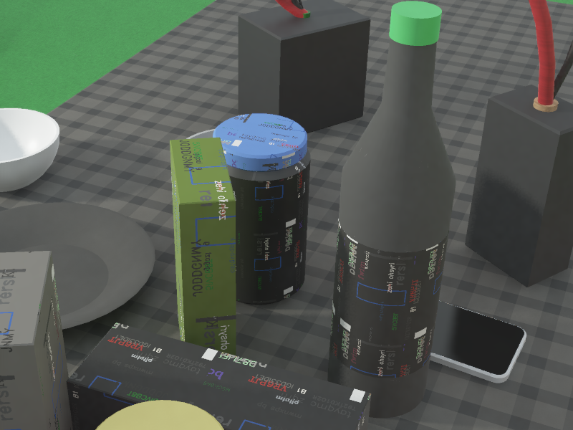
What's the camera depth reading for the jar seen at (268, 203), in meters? 0.724 m from the camera.
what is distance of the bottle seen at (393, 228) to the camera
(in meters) Maybe 0.586 m.
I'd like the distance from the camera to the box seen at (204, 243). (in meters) I'd say 0.622 m.
